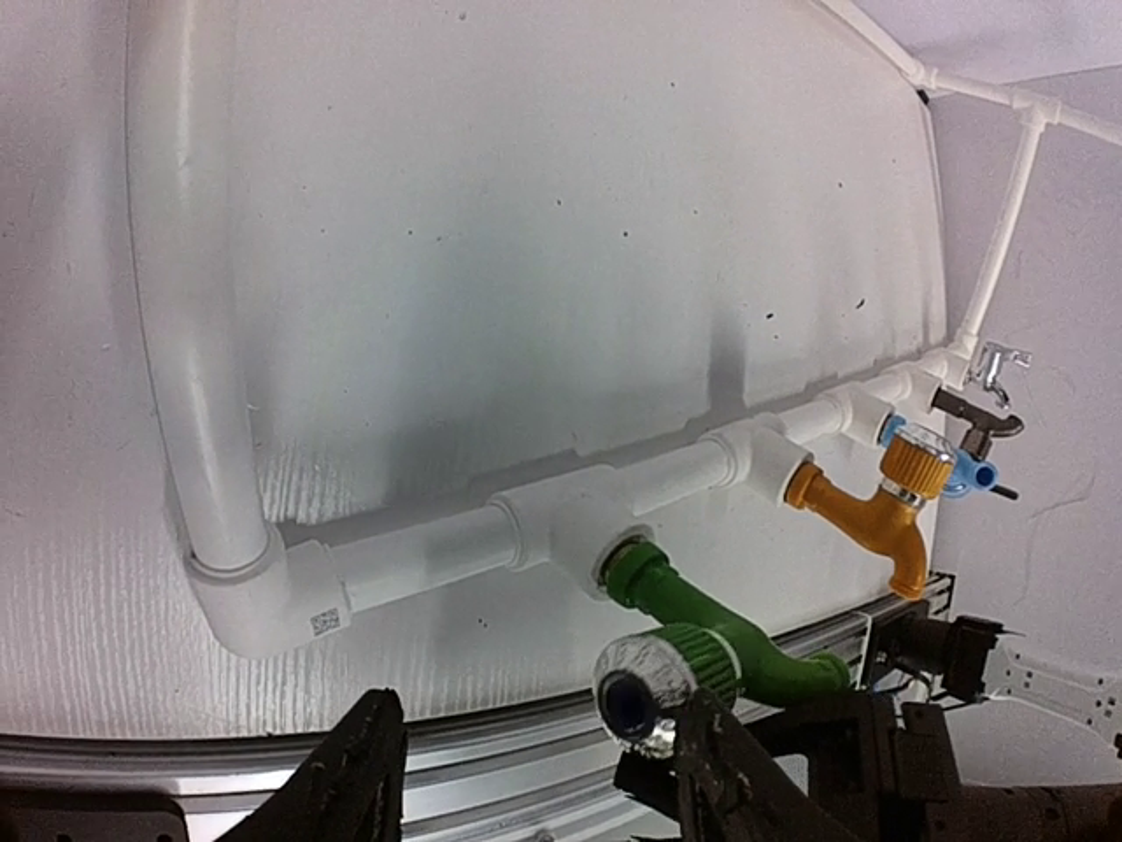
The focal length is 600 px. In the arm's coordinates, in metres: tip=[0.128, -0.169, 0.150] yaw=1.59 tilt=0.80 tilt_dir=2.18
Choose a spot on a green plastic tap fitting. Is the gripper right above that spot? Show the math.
Green plastic tap fitting: at (707, 648)
Going straight down, the gripper lands at: (314, 556)
Offset right in the picture ≈ 0.076 m
Offset up in the picture ≈ -0.018 m
Picture right, in the arm's axes = (cos(yaw), sin(yaw)) = (cos(1.59), sin(1.59)) = (-0.019, 1.000)
Picture up, in the arm's axes = (-sin(yaw), cos(yaw)) = (-1.000, -0.019)
Move = offset right × picture right + offset up × picture up = 0.076 × (-0.019, 1.000) + (-0.018) × (-1.000, -0.019) = (0.017, 0.076) m
Target = tip + move = (0.128, -0.169) + (0.017, 0.076) = (0.145, -0.093) m
Length of the move = √(0.017² + 0.076²) = 0.078 m
Lined up (within 0.02 m)? 0.078 ≥ 0.02, so no
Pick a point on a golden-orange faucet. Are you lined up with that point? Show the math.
Golden-orange faucet: at (917, 463)
Going straight down, the gripper lands at: (314, 556)
Offset right in the picture ≈ 0.249 m
Offset up in the picture ≈ 0.019 m
Picture right, in the arm's axes = (cos(yaw), sin(yaw)) = (cos(1.59), sin(1.59)) = (-0.019, 1.000)
Picture up, in the arm's axes = (-sin(yaw), cos(yaw)) = (-1.000, -0.019)
Move = offset right × picture right + offset up × picture up = 0.249 × (-0.019, 1.000) + 0.019 × (-1.000, -0.019) = (-0.024, 0.249) m
Target = tip + move = (0.128, -0.169) + (-0.024, 0.249) = (0.104, 0.080) m
Length of the move = √((-0.024)² + 0.249²) = 0.250 m
Lined up (within 0.02 m)? 0.250 ≥ 0.02, so no
